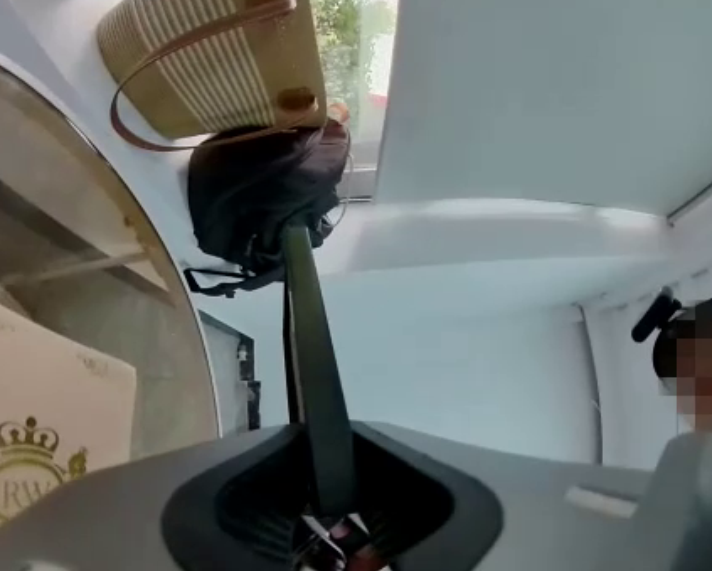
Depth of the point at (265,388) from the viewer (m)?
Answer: Close to 1.487 meters.
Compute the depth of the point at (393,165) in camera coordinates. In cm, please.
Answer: That's 62.2 centimeters.
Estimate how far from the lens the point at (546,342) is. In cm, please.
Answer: It's about 172.4 centimeters away.
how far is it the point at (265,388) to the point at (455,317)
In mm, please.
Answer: I'd say 1302 millimeters.
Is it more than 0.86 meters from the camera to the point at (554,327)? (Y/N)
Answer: Y
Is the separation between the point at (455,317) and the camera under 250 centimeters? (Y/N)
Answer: Y
